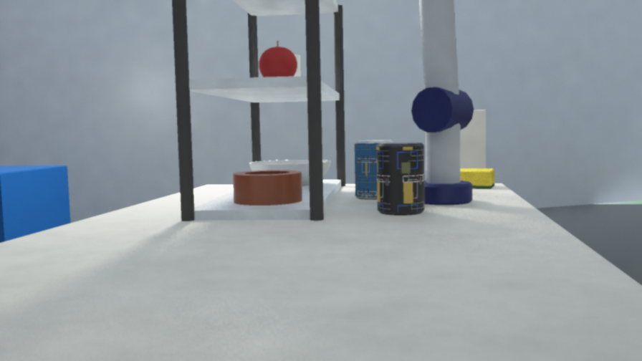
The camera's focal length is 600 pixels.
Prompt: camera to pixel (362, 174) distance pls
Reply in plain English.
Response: It's 111.7 centimeters away.

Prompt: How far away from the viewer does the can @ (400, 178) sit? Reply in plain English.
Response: Roughly 90.7 centimeters from the viewpoint.

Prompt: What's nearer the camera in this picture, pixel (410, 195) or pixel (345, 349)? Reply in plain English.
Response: Should be pixel (345, 349).

